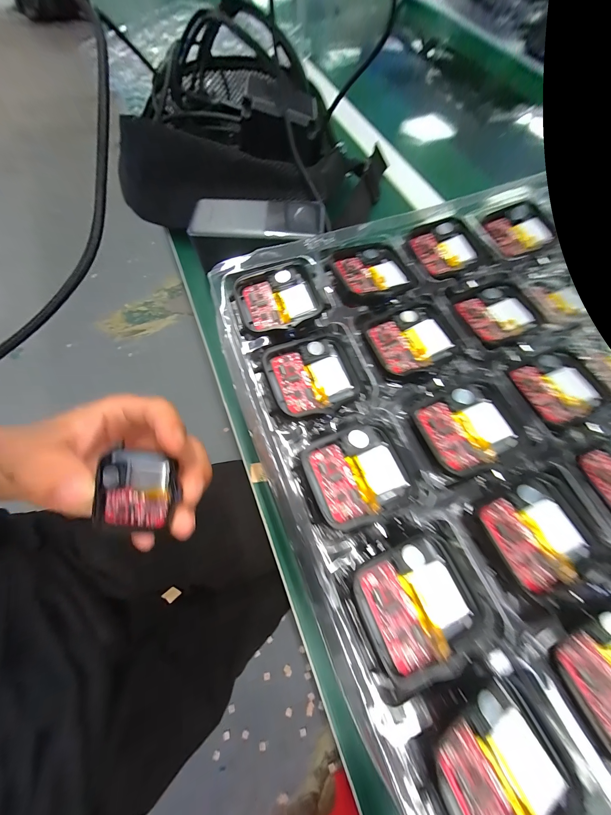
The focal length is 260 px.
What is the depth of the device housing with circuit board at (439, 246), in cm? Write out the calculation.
Edges: (418, 262), (465, 235)
Real size: about 3.4 cm
Size in the image = sqrt((465 - 418)^2 + (262 - 235)^2) = 54 px
Depth = focal length * real size / size in the image = 260 * 3.4 / 54 = 16.4 cm
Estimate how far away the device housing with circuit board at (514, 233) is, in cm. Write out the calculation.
Edges: (496, 247), (543, 218)
Real size: about 3.5 cm
Size in the image = sqrt((543 - 496)^2 + (247 - 218)^2) = 55 px
Depth = focal length * real size / size in the image = 260 * 3.5 / 55 = 16.5 cm
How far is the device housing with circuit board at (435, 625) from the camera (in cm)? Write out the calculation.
Edges: (394, 547), (457, 676)
Real size: about 5.3 cm
Size in the image = sqrt((457 - 394)^2 + (676 - 547)^2) = 144 px
Depth = focal length * real size / size in the image = 260 * 5.3 / 144 = 9.6 cm
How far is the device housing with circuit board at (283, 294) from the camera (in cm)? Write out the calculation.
Edges: (239, 312), (313, 287)
Real size: about 4.2 cm
Size in the image = sqrt((313 - 239)^2 + (312 - 287)^2) = 78 px
Depth = focal length * real size / size in the image = 260 * 4.2 / 78 = 14.0 cm
